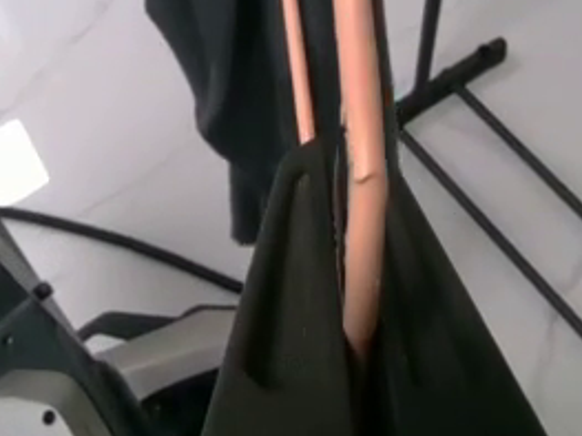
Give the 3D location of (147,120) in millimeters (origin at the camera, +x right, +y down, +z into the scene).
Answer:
(-266, -182, 1309)

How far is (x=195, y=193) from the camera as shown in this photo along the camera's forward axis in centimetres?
124.3

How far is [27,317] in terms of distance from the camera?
0.411 metres

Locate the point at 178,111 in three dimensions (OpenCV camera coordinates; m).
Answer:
(-0.209, -0.199, 1.313)

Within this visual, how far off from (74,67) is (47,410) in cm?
110.7

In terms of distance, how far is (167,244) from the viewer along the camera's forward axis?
120.7 centimetres

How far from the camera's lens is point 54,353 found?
40.3cm

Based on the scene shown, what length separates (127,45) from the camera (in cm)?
138.6

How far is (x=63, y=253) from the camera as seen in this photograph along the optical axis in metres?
1.216

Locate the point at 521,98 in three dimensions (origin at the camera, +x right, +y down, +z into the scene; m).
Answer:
(0.415, -0.217, 1.282)

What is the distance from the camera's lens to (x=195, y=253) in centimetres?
119.9

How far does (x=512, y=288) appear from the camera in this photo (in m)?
1.141

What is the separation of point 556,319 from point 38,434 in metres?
0.918

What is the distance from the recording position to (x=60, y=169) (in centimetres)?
127.9

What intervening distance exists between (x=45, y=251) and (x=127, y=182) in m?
0.183

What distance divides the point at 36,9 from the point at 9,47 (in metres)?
0.102
